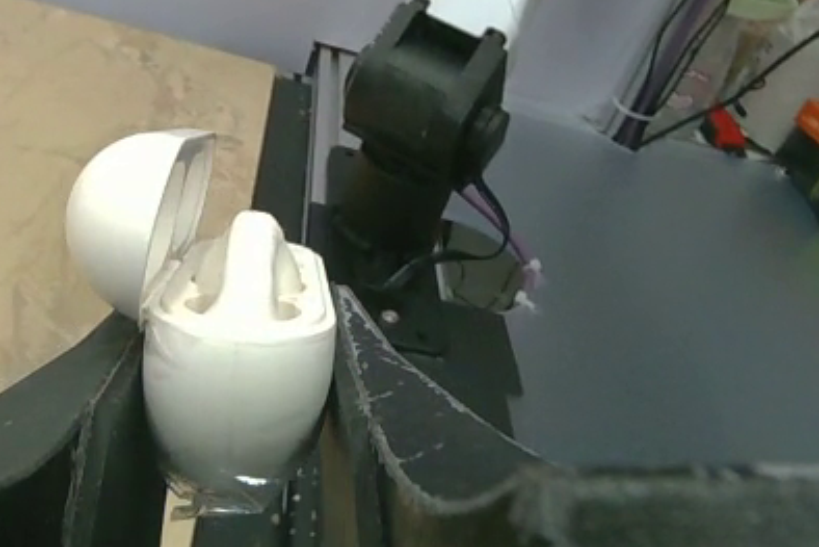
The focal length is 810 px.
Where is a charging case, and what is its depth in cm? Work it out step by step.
Location: (233, 308)
Opposite edges: (142, 134), (290, 474)
Apparent span = √((290 - 142)² + (474 - 134)²) = 371 px
Actual span ≈ 5.0 cm
Distance = focal length · actual span / apparent span = 810 · 5.0 / 371 = 10.9 cm
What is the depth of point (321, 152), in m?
0.612
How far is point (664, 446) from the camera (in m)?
0.431
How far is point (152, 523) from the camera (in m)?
0.107
